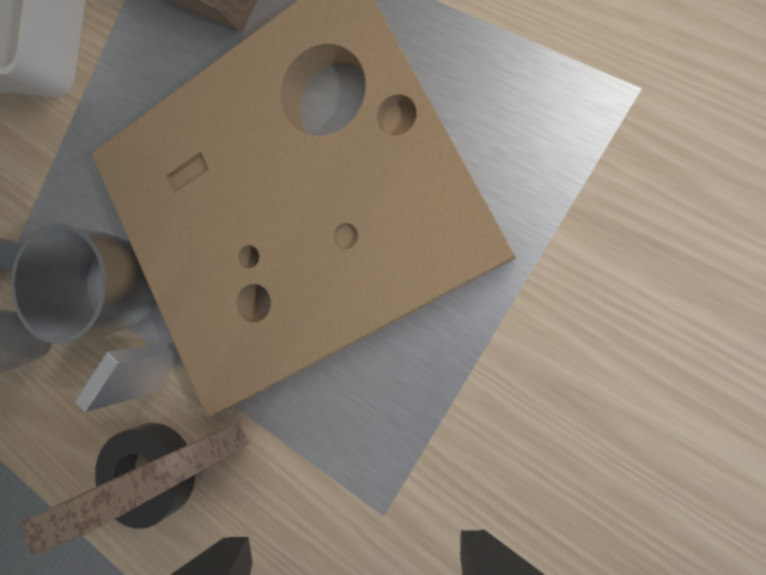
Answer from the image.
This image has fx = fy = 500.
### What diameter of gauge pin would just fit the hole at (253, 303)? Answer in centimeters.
2.2 centimeters

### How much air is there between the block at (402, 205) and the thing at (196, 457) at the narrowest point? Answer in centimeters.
1.0 centimeters

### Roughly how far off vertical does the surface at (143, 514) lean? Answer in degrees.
90 deg

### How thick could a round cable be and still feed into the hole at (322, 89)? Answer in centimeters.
5.1 centimeters

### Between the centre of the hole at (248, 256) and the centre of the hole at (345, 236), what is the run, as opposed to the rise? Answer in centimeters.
6.0 centimeters

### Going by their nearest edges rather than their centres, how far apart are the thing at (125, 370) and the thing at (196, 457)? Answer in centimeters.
4.4 centimeters

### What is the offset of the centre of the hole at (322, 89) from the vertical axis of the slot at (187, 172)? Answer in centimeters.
9.6 centimeters

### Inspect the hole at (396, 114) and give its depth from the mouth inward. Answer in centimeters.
1.2 centimeters

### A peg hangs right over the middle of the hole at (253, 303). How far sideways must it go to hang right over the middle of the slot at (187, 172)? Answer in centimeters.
9.0 centimeters

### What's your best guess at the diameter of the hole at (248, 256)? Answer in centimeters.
1.4 centimeters

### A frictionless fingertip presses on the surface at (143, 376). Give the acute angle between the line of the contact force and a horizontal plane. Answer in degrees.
0 deg

